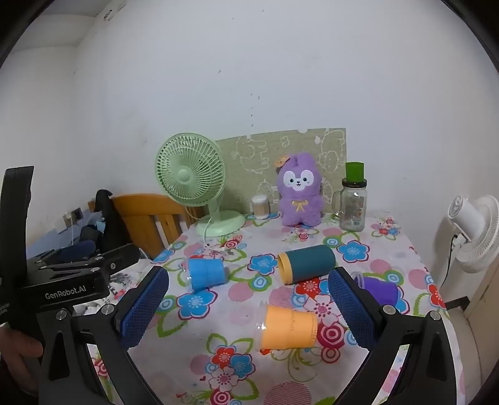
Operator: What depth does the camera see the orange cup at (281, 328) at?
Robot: 20.7 centimeters
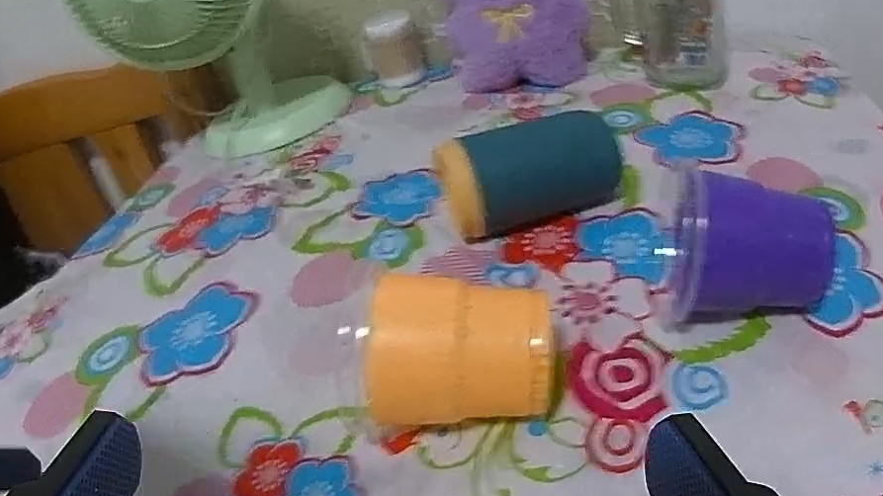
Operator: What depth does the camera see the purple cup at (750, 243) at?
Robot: 22.5 centimeters
